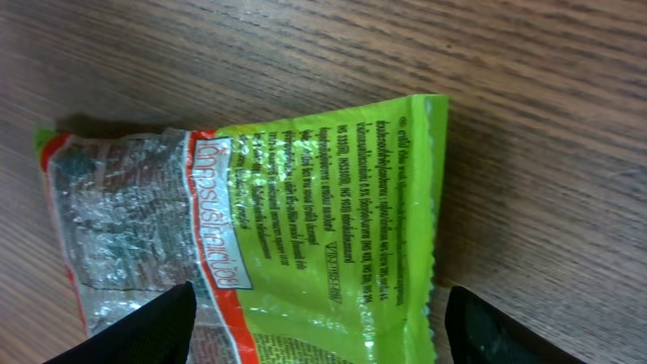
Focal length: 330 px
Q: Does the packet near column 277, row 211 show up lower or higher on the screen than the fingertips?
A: Higher.
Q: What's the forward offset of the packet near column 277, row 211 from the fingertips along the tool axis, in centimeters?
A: 0.6 centimeters.
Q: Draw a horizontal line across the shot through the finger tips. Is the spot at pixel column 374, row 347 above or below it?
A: Below.
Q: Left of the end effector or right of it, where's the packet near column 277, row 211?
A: Left.
